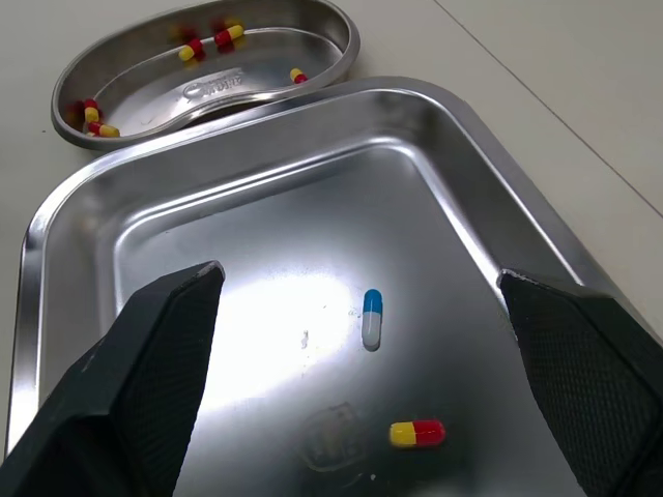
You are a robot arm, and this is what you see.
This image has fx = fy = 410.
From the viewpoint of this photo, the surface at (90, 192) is 190 mm away.
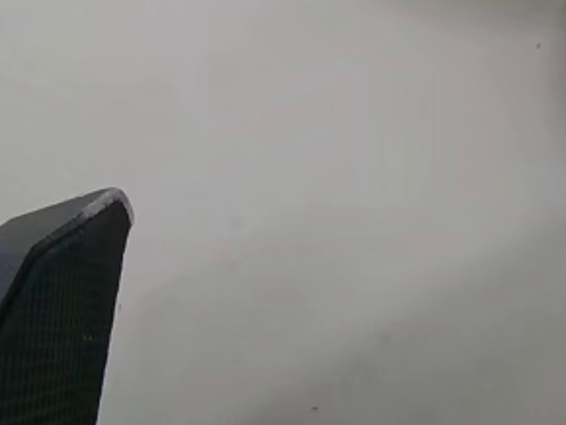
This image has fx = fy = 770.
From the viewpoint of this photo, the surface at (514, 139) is 138 mm away.
